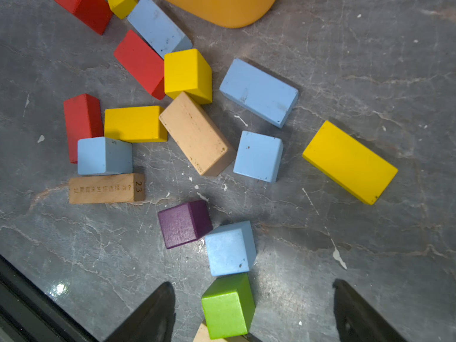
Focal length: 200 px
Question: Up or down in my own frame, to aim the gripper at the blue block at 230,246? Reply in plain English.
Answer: In the tool frame, pointing straight at the blue block at 230,246 requires the gripper to move down.

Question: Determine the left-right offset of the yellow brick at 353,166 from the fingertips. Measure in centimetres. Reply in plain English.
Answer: The arm's lateral step to align the jaws with the yellow brick at 353,166 is 7.2 centimetres to the right.

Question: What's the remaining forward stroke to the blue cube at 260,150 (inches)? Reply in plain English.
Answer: The fingertips would draw even with the blue cube at 260,150 after a forward move of 2.9 inches.

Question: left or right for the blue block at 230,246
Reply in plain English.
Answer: Relative to my fingers, the blue block at 230,246 is on my left.

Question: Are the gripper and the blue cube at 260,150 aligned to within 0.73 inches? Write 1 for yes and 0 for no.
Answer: 0

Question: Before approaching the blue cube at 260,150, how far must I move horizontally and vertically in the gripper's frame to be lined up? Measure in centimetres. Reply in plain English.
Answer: The in-plane displacement from the gripper axis to the blue cube at 260,150 amounts to 0.4 centimetres to the right and 4.0 centimetres up.

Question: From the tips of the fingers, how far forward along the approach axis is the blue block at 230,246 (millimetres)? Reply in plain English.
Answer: To be level with the blue block at 230,246, the gripper must still advance 47 millimetres.

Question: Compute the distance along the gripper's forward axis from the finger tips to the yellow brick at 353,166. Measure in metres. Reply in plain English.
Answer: Looking down the gripper's axis, the fingertips are behind the yellow brick at 353,166 by 0.070 metres.

